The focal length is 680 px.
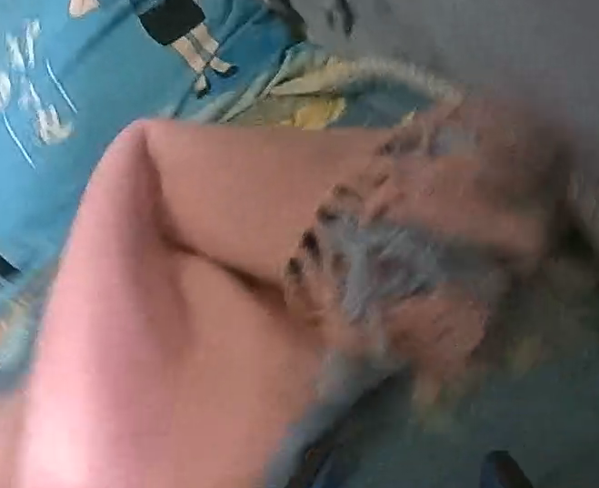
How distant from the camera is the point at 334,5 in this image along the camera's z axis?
0.369m

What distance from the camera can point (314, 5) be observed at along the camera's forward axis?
39.1 centimetres

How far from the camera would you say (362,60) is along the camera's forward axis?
380mm

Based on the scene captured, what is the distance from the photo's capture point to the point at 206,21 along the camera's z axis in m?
0.512

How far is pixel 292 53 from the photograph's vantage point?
1.667 ft

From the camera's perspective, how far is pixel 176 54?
1.661 feet

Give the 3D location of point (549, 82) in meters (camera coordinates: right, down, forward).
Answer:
(0.059, -0.040, 0.152)

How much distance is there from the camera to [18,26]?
510mm

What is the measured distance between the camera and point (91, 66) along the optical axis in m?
0.506

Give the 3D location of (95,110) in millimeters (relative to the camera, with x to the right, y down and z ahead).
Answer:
(-160, -104, 505)

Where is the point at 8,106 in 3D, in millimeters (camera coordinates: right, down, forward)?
(-240, -115, 511)

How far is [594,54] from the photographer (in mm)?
128

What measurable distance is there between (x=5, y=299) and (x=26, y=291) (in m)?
0.030
